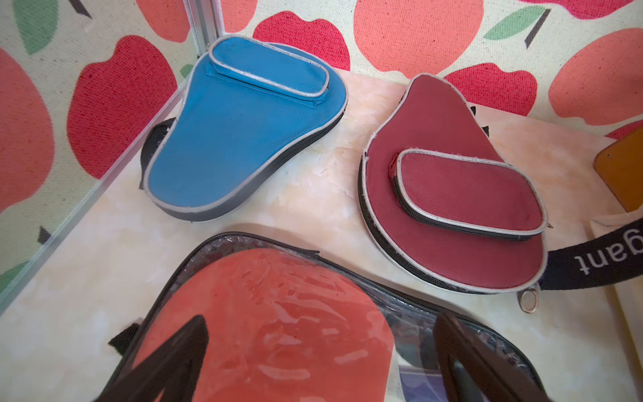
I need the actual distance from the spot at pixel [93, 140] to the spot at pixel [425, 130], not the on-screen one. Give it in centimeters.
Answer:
37.9
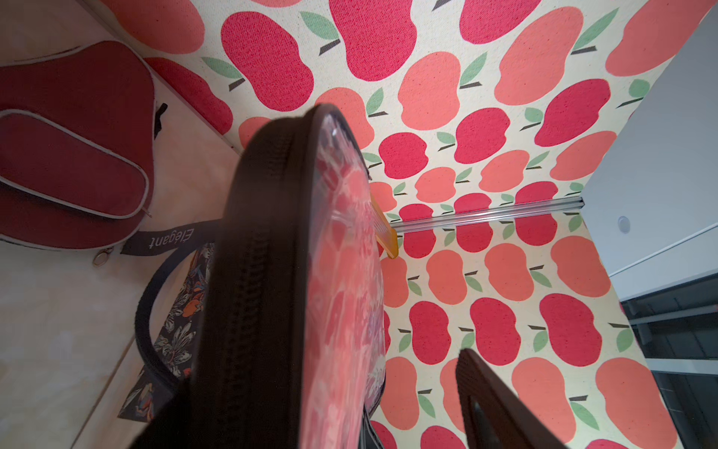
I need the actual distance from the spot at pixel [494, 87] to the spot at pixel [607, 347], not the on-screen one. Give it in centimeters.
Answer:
75.0
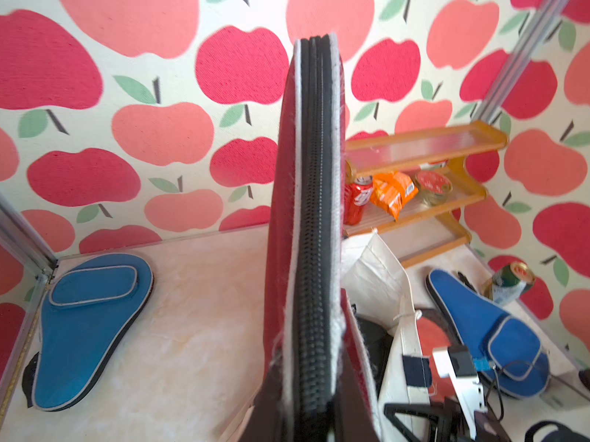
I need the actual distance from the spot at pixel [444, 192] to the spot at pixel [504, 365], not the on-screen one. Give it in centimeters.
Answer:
37.3
